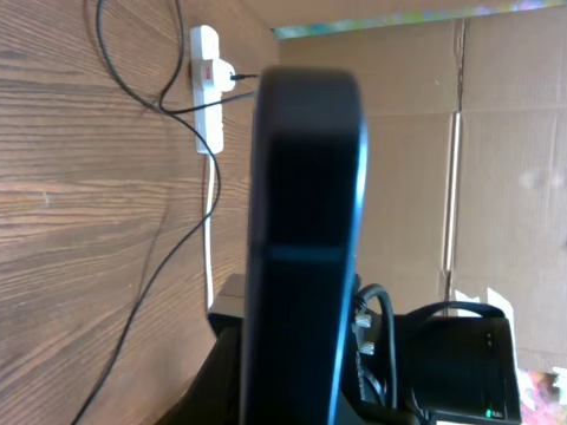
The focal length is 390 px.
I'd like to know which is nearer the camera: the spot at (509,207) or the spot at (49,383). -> the spot at (49,383)
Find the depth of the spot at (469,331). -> around 22.9 centimeters
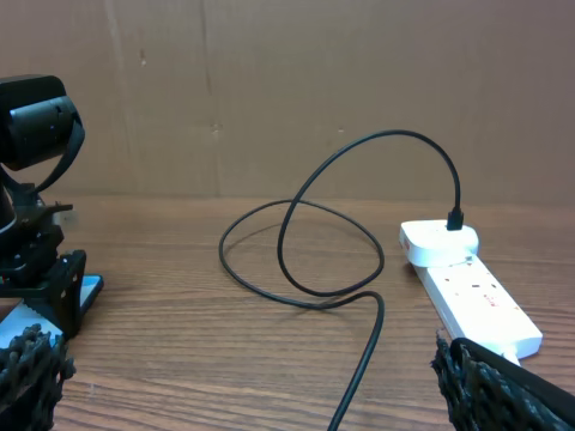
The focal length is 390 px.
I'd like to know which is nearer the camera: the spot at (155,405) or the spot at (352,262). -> the spot at (155,405)
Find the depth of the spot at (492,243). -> around 49.7 centimeters
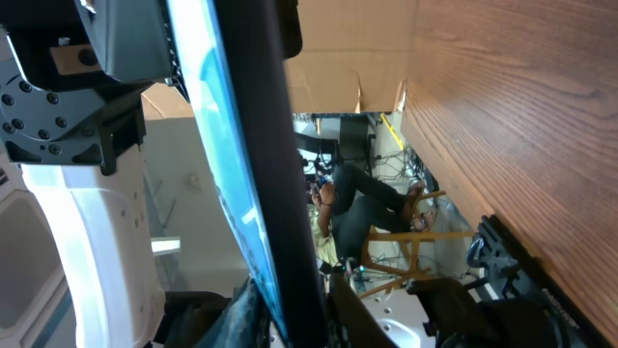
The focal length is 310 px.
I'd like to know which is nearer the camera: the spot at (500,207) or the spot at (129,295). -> the spot at (129,295)
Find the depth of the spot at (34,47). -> around 10.8 centimeters
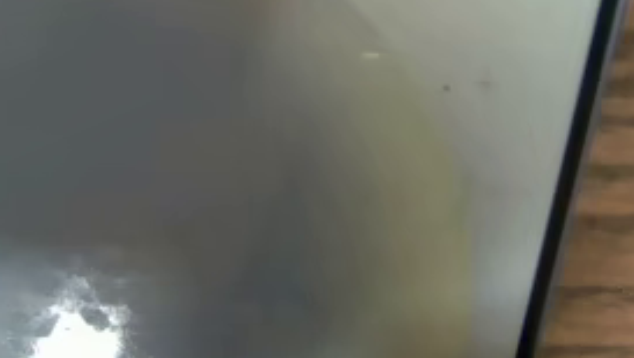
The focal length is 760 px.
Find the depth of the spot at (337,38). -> around 7.0 centimeters
